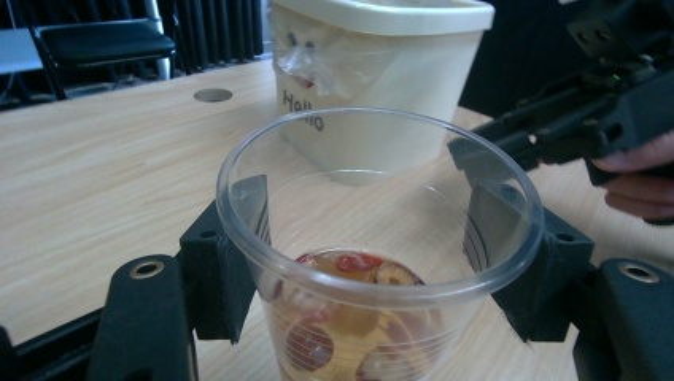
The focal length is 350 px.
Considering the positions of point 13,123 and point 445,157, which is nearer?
point 445,157

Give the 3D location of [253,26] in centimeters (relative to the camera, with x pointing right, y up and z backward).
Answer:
(-57.1, 112.8, -234.8)

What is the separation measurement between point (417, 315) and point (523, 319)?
0.035 metres

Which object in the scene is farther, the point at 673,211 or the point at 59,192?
the point at 59,192

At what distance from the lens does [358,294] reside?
6.1cm

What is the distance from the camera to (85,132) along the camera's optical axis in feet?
1.159

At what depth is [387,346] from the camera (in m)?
0.073

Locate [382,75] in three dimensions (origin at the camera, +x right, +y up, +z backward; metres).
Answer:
(0.033, 0.085, -0.254)

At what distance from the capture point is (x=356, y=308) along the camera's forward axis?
0.213ft

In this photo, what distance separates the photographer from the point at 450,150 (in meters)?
0.123

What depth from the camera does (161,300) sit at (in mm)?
61

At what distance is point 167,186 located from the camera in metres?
0.293

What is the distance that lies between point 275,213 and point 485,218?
7.2cm

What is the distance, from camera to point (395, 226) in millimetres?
164

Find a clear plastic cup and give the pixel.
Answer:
[379,245]

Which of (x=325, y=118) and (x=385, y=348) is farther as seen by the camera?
(x=325, y=118)

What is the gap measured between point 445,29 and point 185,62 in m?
2.296

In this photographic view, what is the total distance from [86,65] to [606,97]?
4.436 feet
